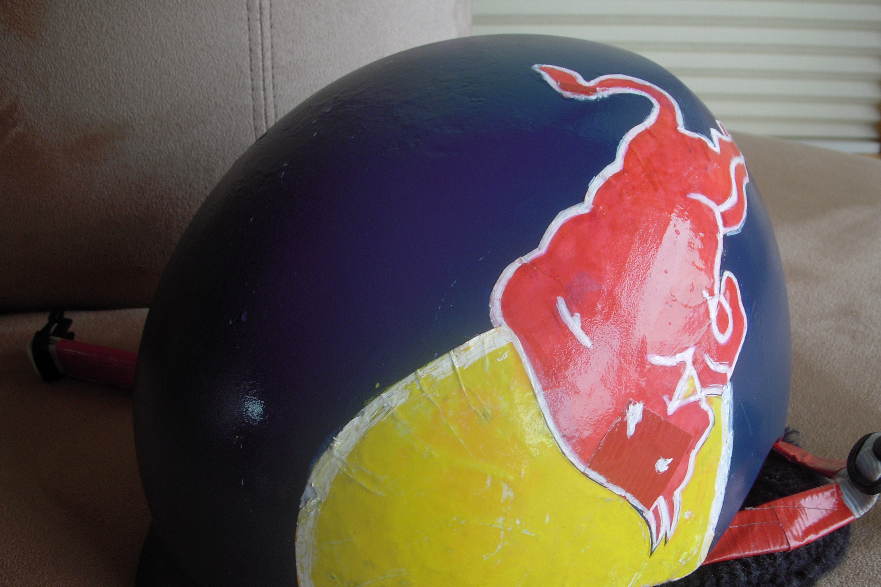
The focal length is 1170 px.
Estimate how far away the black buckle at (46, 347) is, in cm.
68.0
